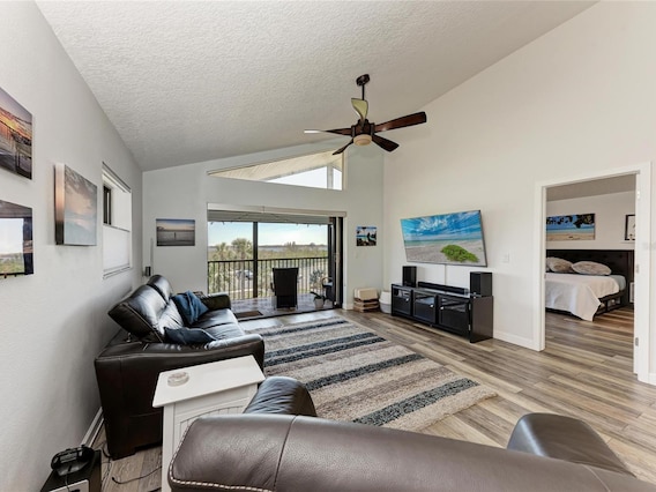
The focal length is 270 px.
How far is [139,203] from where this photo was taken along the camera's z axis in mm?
3601

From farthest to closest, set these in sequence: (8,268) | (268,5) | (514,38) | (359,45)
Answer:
(514,38) → (359,45) → (268,5) → (8,268)

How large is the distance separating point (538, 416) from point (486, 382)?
65.6 inches

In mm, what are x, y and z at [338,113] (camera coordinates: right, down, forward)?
(128, -1728, 3495)

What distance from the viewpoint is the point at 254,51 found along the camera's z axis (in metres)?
1.75

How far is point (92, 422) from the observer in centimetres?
178

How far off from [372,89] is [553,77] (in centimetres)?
208

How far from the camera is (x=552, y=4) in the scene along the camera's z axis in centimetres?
274

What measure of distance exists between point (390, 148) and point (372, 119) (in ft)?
4.51

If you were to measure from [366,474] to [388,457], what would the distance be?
0.17 ft

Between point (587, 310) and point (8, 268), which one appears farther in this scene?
point (587, 310)

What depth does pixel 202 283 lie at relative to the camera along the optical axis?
423cm

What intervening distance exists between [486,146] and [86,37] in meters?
4.36

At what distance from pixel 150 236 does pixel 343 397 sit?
355cm

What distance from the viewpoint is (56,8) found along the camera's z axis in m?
1.14

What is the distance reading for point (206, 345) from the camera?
1736 millimetres

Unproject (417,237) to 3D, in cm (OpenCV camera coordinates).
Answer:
(154, -15, 476)

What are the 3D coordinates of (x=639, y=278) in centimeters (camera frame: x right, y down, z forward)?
(295, 32, 270)

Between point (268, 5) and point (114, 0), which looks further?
point (268, 5)

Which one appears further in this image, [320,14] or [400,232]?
[400,232]

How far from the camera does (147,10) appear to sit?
4.04ft

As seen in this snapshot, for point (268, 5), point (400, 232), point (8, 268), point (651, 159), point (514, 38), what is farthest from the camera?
point (400, 232)

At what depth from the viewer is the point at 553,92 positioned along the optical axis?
3.21 m
